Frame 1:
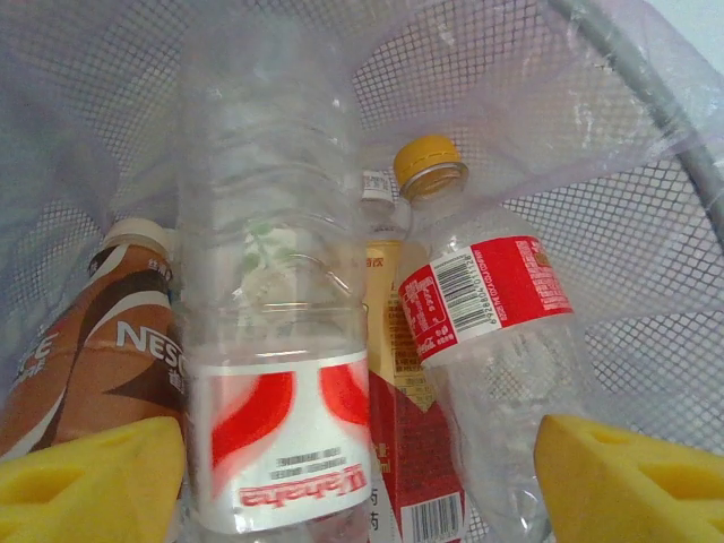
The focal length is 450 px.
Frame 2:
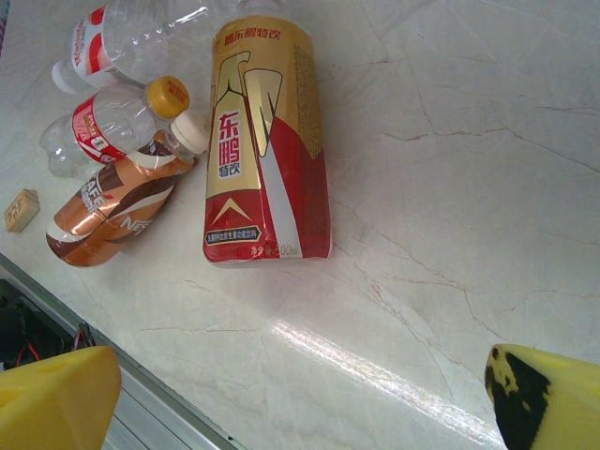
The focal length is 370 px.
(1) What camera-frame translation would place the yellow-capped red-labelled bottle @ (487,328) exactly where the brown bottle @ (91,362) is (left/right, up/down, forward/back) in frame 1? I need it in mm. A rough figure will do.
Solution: left: 133 mm; down: 11 mm; back: 6 mm
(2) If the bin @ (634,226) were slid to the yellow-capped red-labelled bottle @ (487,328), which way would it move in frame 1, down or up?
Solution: down
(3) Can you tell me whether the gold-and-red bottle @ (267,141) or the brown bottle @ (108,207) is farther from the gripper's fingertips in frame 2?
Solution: the brown bottle
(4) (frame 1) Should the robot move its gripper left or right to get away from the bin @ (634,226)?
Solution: left
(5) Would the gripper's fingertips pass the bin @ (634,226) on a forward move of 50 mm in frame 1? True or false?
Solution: false
